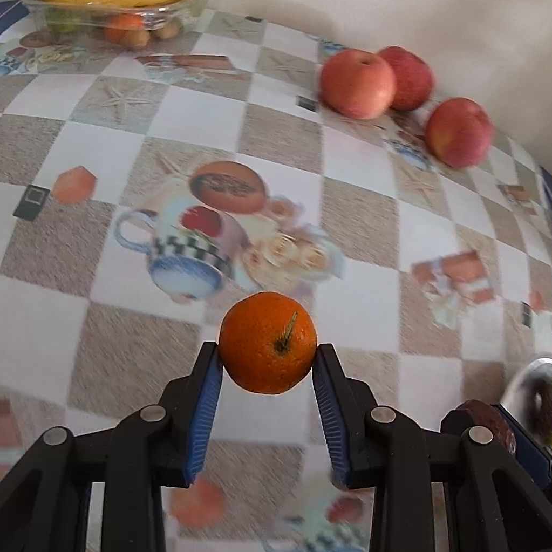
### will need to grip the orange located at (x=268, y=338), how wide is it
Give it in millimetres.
About 35mm.

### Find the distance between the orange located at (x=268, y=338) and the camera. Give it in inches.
4.3in.

